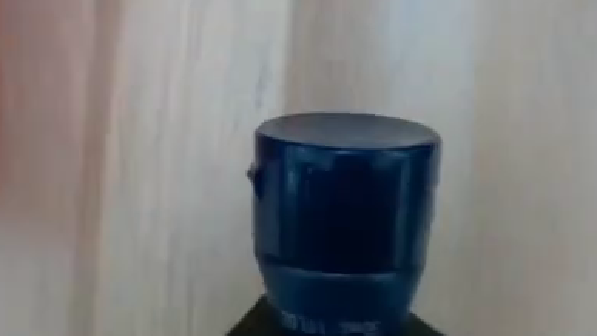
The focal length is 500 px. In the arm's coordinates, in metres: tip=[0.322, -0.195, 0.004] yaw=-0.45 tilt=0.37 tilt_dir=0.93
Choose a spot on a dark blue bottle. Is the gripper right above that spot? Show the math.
Dark blue bottle: pixel (346, 238)
Going straight down, the gripper lands at: (326, 306)
Gap right in the image: about -0.003 m
Gap up in the image: about 0.015 m
Image right, in the arm's axes = (cos(yaw), sin(yaw)) = (cos(-0.45), sin(-0.45)) = (0.900, -0.435)
Image up, in the arm's axes = (-sin(yaw), cos(yaw)) = (0.435, 0.900)
Move = gap right * image right + gap up * image up = -0.003 * (0.900, -0.435) + 0.015 * (0.435, 0.900) = (0.004, 0.015) m
New position = tip + move = (0.322, -0.195) + (0.004, 0.015) = (0.326, -0.180) m
Distance to move = sqrt(0.004^2 + 0.015^2) = 0.016 m
Lined up (within 0.02 m)? 0.016 < 0.02, so yes
